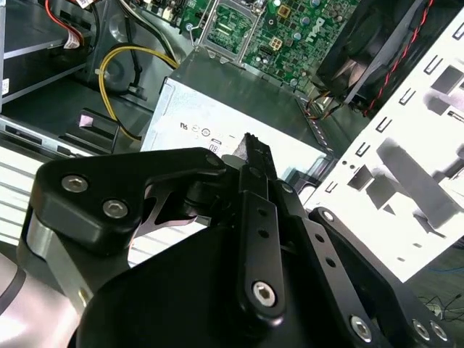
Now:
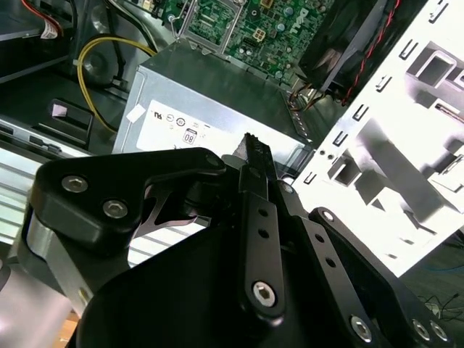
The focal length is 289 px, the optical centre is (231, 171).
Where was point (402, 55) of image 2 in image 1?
[426, 70]
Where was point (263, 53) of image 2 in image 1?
[279, 61]
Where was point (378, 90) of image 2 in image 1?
[402, 103]
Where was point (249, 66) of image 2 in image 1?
[264, 73]
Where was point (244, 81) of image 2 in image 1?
[259, 88]
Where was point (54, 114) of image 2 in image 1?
[81, 124]
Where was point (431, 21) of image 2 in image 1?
[456, 37]
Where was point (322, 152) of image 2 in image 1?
[344, 162]
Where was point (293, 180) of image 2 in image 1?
[315, 188]
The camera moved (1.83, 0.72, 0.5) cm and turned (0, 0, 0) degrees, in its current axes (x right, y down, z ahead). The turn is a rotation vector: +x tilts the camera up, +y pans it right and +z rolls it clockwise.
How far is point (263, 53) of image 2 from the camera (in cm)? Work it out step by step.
In image 1: (279, 61)
Lens distortion: small
Without the rotation = (279, 61) rotated by (0, 0, 0) degrees = (279, 61)
Parallax in x = 279 − 263 = 16 px
Pixels from centre = 279 − 231 = 48 px
Depth = (focal length × move right − pixels from centre × move ahead) / parallax = (289 × 1.83 − 48 × 0.5) / 16 = (528.87 − 24) / 16 = 504.87 / 16 = 31.6 cm
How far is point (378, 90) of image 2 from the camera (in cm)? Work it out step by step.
In image 1: (402, 103)
Lens distortion: small
Without the rotation = (402, 103) rotated by (0, 0, 0) degrees = (402, 103)
Parallax in x = 402 − 378 = 24 px
Pixels from centre = 402 − 231 = 171 px
Depth = (focal length × move right − pixels from centre × move ahead) / parallax = (289 × 1.83 − 171 × 0.5) / 24 = (528.87 − 85.5) / 24 = 443.37 / 24 = 18.5 cm
